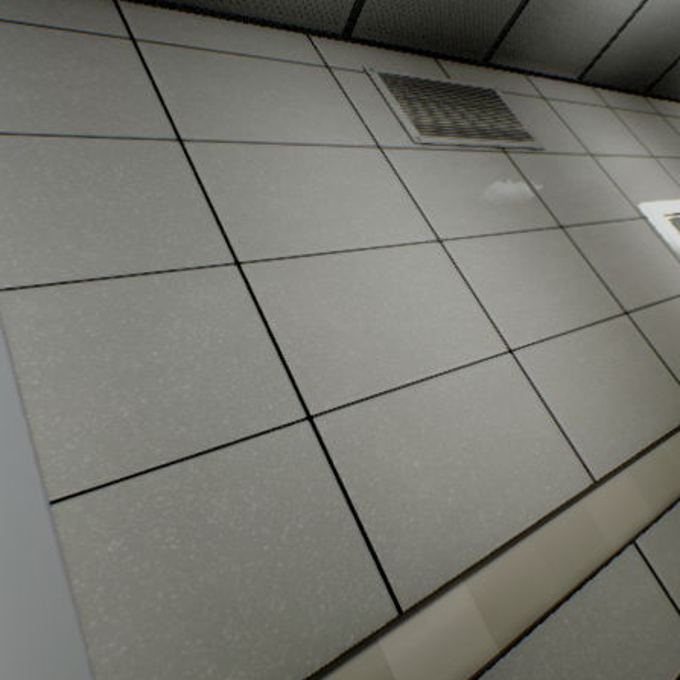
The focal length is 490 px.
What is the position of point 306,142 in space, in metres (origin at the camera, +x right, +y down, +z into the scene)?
(-0.12, -0.72, 1.80)

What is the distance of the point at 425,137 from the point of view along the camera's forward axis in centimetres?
217

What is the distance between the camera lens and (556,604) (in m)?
1.15

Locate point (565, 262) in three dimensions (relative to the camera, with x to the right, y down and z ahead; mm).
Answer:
(976, -334, 2127)

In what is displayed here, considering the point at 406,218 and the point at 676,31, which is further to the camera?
the point at 676,31

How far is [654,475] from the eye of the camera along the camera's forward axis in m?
1.55

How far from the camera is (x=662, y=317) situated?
87.9 inches

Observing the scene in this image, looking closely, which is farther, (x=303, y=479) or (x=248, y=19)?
(x=248, y=19)

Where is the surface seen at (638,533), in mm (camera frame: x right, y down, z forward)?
(858, 558, 1387)

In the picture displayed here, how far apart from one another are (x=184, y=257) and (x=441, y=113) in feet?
5.34

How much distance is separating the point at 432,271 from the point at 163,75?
1128mm

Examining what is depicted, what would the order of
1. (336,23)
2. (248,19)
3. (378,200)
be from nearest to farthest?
(378,200), (248,19), (336,23)

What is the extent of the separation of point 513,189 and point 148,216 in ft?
5.47

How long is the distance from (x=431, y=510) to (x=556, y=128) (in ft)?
8.47

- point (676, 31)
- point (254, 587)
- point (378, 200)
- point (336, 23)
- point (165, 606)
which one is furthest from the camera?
point (676, 31)

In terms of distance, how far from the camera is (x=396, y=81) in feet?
7.65

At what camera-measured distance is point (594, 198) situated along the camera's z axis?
8.53 feet

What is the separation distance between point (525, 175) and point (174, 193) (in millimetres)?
1745

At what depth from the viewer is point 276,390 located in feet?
3.96

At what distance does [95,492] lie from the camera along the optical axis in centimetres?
93

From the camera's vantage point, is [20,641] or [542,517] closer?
[20,641]

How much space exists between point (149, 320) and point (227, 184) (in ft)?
1.86

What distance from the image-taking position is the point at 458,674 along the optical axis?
3.19ft
